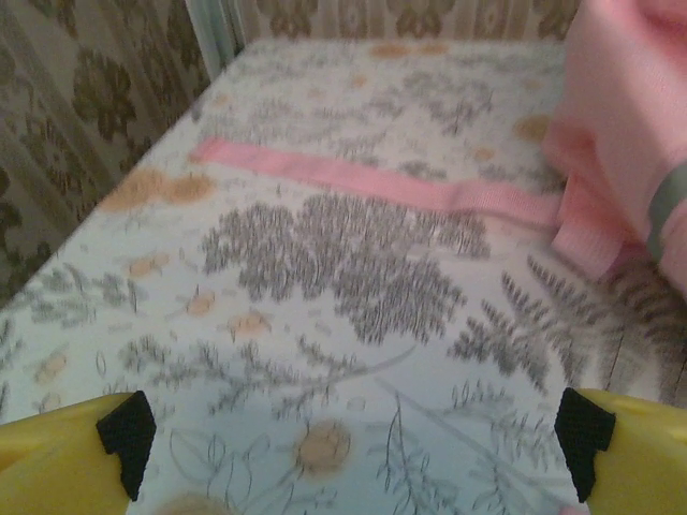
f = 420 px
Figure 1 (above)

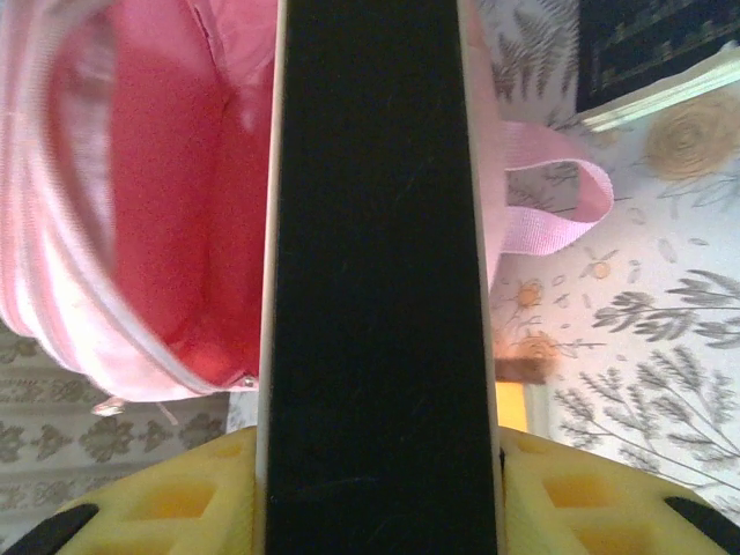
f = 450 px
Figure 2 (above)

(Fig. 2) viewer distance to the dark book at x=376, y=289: 8 cm
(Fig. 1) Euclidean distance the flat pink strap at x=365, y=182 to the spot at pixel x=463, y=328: 12 cm
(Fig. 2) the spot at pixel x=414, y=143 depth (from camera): 8 cm
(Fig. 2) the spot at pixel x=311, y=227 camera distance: 8 cm
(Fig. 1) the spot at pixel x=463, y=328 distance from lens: 18 cm
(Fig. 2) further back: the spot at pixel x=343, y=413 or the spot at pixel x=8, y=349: the spot at pixel x=8, y=349
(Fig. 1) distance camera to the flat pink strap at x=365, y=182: 26 cm
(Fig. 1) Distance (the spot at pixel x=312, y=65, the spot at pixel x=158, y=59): 15 cm
